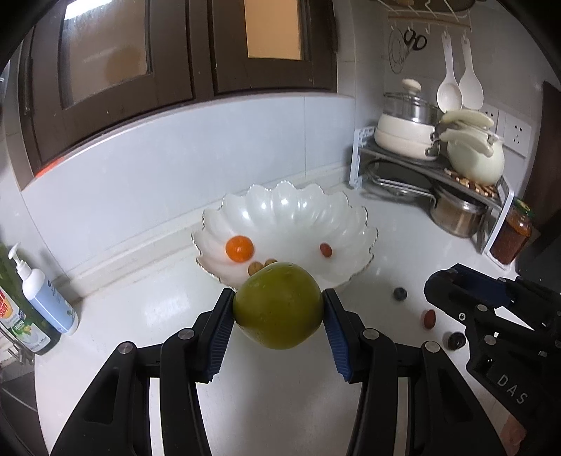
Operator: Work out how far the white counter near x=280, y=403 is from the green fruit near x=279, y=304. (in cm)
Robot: Approximately 18.0 cm.
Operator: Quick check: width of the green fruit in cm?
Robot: Approximately 4.4 cm.
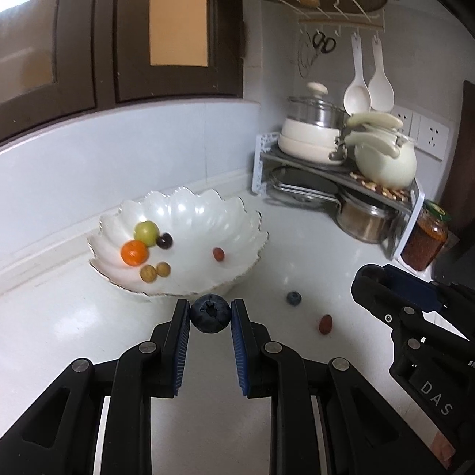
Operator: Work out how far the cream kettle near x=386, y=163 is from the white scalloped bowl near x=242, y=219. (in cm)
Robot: Approximately 32.7 cm.
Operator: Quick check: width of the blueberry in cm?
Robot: Approximately 2.2 cm.
